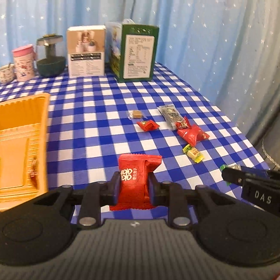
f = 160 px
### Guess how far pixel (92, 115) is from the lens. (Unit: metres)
0.376

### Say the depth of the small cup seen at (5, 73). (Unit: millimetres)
439

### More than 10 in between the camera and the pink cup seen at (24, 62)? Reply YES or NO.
YES

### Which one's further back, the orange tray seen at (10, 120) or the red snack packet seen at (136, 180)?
orange tray

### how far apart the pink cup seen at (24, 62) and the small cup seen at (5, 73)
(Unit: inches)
4.0

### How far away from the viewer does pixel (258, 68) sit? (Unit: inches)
29.3

